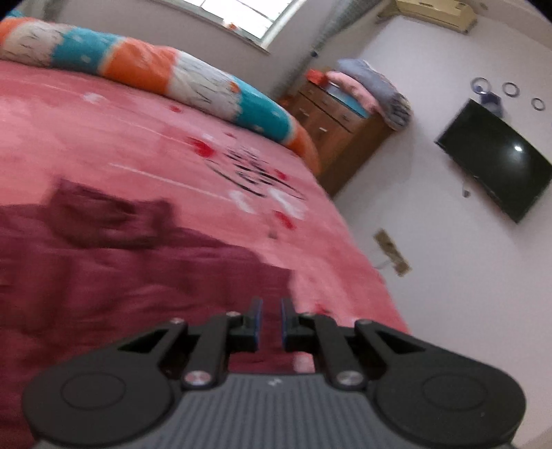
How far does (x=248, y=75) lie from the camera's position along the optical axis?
1.884 metres

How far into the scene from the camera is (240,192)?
50.3cm

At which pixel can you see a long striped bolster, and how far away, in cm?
(193, 79), 67.9 cm

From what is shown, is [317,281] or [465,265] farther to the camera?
[465,265]

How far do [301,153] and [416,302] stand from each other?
101.9cm

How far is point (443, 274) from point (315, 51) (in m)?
2.028

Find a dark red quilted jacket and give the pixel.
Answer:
(114, 276)

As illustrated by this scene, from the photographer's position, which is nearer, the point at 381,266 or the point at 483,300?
the point at 483,300

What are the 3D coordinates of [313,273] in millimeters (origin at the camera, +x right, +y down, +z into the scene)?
(72, 54, 467)

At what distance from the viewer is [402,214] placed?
1.418m

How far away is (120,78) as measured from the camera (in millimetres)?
550

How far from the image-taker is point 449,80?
1170mm

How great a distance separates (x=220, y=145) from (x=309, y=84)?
1.658m

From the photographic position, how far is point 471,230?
107.1 centimetres

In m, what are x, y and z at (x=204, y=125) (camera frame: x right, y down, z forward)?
(-0.196, -0.333, 0.653)

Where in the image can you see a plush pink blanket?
(145, 138)

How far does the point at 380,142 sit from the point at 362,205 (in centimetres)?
45.8

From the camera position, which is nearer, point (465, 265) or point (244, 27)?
point (465, 265)

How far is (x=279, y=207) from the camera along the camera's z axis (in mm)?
561

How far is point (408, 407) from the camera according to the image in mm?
45
